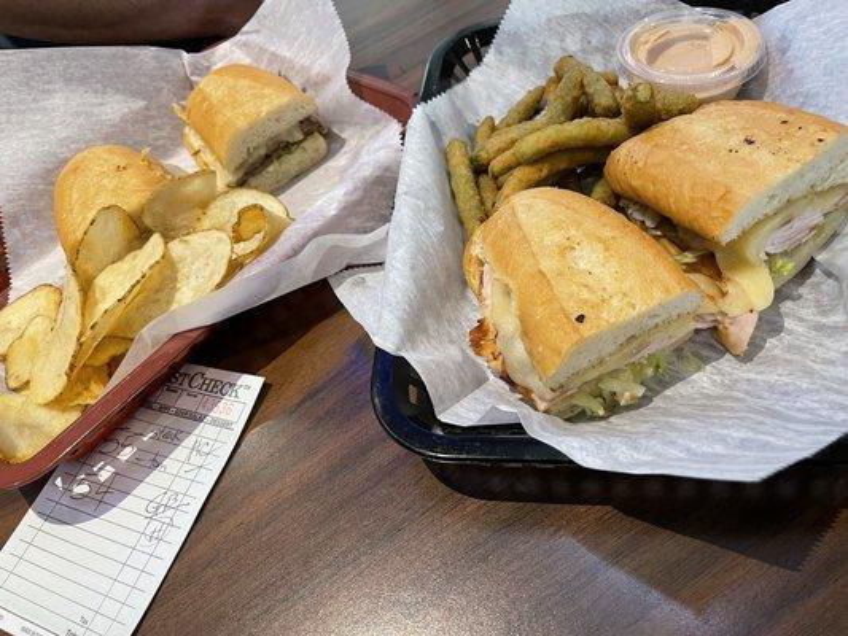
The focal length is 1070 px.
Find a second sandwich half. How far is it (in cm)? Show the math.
Pixel: (575, 301)
Edge pixels: (486, 221), (653, 374)
Size in the image = √((653 − 486)² + (374 − 221)²) = 226 px
Physical size ≈ 10.3 cm
Distance = focal length × physical size / size in the image = 1070 × 10.3 / 226 = 48.8 cm
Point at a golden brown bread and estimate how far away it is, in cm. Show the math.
Pixel: (726, 162)
Edge pixels: (611, 185), (844, 140)
Size in the image = √((844 − 611)² + (185 − 140)²) = 237 px
Physical size ≈ 11.1 cm
Distance = focal length × physical size / size in the image = 1070 × 11.1 / 237 = 50.1 cm
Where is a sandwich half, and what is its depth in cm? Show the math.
Pixel: (739, 201)
Edge pixels: (611, 156), (834, 232)
Size in the image = √((834 − 611)² + (232 − 156)²) = 236 px
Physical size ≈ 11.0 cm
Distance = focal length × physical size / size in the image = 1070 × 11.0 / 236 = 49.9 cm
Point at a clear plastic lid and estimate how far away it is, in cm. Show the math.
Pixel: (692, 51)
Edge pixels: (616, 51), (764, 51)
Size in the image = 764 − 616 = 148 px
Physical size ≈ 8.2 cm
Distance = focal length × physical size / size in the image = 1070 × 8.2 / 148 = 59.3 cm
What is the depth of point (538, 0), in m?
0.634
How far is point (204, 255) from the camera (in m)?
0.586
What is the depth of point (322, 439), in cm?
53.0
